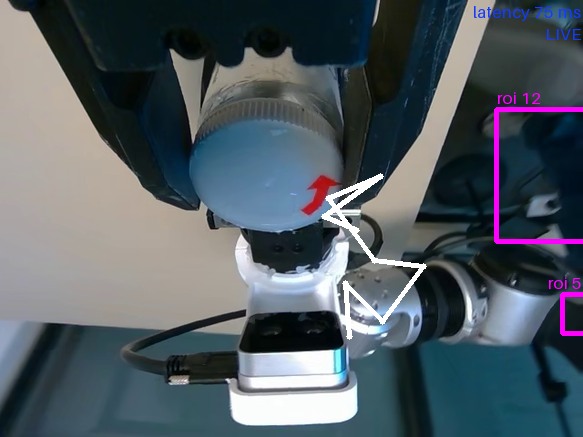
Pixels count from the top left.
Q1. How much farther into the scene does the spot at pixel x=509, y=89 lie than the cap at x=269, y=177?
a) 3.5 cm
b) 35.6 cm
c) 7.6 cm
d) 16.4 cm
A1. b)

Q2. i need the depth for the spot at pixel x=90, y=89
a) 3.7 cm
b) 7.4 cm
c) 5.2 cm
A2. b)

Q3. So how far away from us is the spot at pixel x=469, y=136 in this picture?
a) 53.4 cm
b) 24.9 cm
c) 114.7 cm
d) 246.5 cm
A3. c)

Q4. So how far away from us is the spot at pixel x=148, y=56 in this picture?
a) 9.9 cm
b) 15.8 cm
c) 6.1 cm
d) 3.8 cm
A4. c)

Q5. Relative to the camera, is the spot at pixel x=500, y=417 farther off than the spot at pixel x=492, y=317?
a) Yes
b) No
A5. a)

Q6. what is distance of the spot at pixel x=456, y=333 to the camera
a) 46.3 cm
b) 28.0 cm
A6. b)

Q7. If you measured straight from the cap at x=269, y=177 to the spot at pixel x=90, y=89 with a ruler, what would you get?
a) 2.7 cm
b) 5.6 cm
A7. b)

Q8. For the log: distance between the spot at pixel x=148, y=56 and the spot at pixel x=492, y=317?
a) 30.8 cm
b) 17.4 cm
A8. a)

